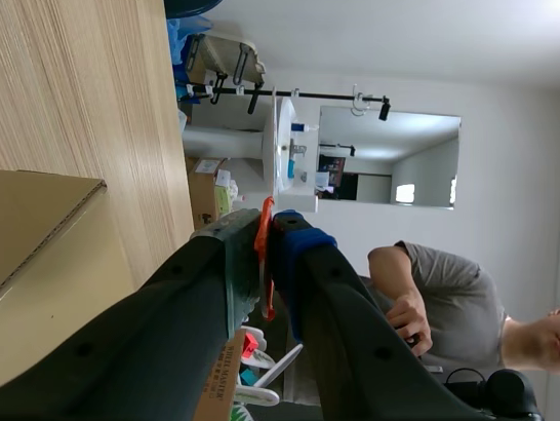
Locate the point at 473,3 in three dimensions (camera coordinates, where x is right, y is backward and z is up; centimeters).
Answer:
(79.2, -158.1, 84.9)

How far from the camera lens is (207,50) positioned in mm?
2036

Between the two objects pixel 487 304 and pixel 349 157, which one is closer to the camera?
pixel 487 304

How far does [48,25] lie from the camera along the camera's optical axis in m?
0.277

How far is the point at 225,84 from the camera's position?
2.303 metres

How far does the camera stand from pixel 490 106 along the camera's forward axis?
243.3 centimetres

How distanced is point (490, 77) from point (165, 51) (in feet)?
7.763

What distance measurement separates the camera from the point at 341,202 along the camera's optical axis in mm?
2600

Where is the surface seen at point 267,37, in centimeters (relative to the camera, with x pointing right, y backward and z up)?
(-6.5, -208.2, 89.6)

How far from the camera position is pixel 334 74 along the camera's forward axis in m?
2.519

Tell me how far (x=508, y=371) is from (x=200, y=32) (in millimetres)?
1803

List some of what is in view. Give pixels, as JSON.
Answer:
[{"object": "thin orange strip", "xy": [267, 281]}]

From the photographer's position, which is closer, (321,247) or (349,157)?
(321,247)

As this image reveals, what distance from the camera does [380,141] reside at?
2.720 m

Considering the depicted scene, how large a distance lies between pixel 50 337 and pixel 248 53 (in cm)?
200.8

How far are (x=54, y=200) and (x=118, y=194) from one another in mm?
250

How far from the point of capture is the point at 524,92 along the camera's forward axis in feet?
7.890

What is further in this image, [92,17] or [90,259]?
[92,17]
